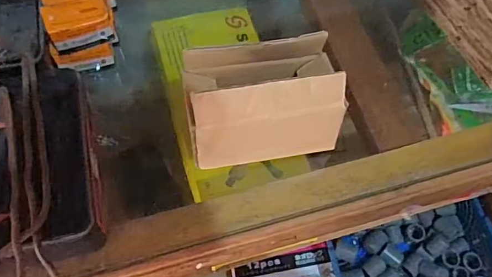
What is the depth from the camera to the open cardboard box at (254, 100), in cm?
35.7
